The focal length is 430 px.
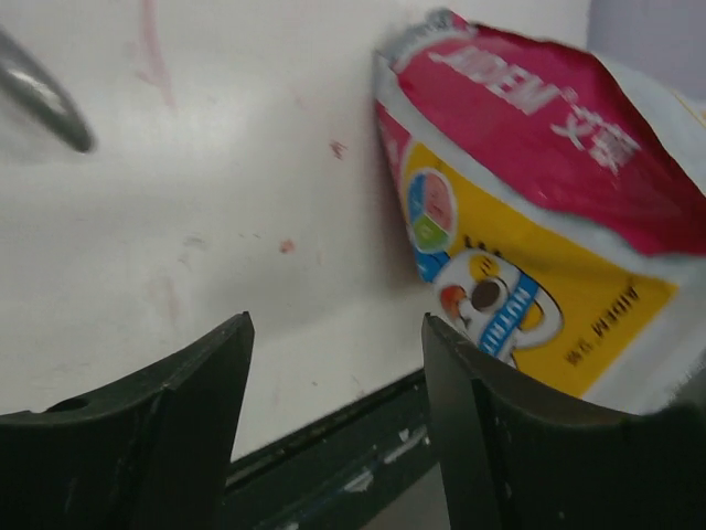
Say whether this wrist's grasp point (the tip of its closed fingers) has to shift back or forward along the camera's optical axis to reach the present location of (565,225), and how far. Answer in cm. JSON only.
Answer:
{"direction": "forward", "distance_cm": 9.6}

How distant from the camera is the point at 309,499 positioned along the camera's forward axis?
0.390m

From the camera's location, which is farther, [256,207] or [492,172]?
[256,207]

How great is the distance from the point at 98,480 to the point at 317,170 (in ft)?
0.997

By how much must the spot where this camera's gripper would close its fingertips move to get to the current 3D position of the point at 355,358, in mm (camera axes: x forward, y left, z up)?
(259, -6, -64)

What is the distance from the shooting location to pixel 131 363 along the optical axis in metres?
0.262

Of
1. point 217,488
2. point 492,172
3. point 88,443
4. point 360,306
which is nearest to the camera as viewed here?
point 88,443

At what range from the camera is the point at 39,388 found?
0.752 ft

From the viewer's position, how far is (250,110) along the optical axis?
0.970ft

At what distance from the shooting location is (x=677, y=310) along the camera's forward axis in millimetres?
216

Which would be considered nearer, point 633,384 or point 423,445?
point 633,384

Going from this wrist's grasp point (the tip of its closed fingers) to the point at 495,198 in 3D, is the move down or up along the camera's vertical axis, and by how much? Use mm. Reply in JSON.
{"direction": "up", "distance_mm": 64}

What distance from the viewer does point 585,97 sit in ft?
0.800

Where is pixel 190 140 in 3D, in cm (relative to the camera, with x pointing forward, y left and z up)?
(26.9, 10.4, 8.1)

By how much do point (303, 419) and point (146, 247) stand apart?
199 mm

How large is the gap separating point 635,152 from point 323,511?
38.4 centimetres

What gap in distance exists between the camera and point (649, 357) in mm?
220

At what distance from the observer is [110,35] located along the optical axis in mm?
230

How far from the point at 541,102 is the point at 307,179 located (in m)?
0.173

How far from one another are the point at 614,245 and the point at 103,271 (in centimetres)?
28.3

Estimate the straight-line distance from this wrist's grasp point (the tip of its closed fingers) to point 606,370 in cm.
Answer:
16.7

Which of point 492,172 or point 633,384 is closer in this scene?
point 633,384

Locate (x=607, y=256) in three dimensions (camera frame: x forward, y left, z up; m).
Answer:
(0.232, -0.136, 0.007)

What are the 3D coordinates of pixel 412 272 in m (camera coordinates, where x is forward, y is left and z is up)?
(0.453, -0.059, -0.002)

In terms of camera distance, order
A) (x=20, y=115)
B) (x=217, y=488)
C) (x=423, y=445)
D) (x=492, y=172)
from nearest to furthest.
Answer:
(x=217, y=488) < (x=20, y=115) < (x=492, y=172) < (x=423, y=445)

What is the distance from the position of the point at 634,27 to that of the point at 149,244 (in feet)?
2.661

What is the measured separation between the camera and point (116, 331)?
9.98 inches
